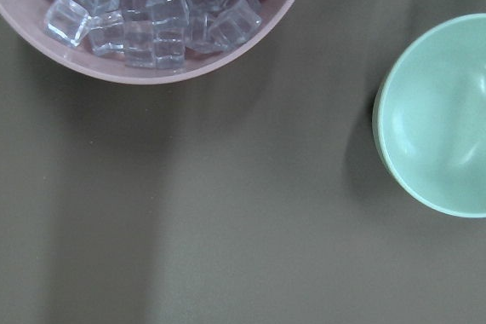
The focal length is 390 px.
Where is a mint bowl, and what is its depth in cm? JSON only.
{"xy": [443, 120], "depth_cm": 31.0}
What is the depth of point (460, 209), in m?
0.275
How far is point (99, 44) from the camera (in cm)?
26.3
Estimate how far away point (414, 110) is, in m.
0.309
